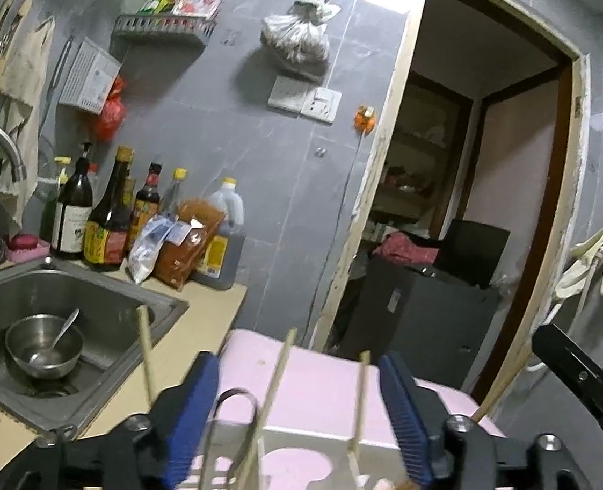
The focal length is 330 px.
Q: Estimate the true distance between the surface at 491,376 and the surface at 480,441.
A: 121.5 cm B: 171.2 cm
A: A
Q: i need the depth for the surface at 491,376
A: 70.8 cm B: 99.5 cm
A: B
Q: How far are the surface at 459,177 and the surface at 486,347 from each other?
A: 186.3 cm B: 116.8 cm
A: B
Q: Please verify whether the lens is less than 2.7 cm from the surface at 480,441.
A: Yes B: No
A: B
Q: Which is farther out, the surface at 492,257 or the surface at 69,74?
A: the surface at 69,74 B: the surface at 492,257
A: B
